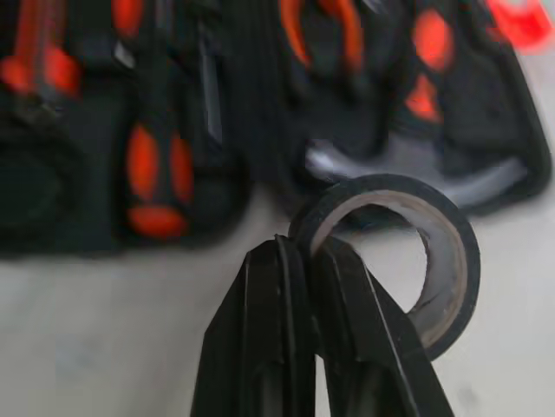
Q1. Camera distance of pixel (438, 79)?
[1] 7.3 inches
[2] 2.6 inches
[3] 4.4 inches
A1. [1] 7.3 inches

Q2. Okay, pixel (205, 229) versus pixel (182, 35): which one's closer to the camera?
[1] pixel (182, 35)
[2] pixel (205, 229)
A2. [2] pixel (205, 229)

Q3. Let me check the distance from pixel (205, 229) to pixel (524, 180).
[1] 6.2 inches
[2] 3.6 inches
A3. [1] 6.2 inches

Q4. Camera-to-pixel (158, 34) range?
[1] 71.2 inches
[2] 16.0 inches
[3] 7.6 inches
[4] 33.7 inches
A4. [3] 7.6 inches

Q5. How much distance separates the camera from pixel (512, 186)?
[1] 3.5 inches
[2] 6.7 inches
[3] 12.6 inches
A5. [2] 6.7 inches

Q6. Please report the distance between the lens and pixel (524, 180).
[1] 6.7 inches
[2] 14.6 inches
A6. [1] 6.7 inches

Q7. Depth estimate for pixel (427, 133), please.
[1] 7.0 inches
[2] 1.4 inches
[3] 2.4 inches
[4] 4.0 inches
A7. [1] 7.0 inches

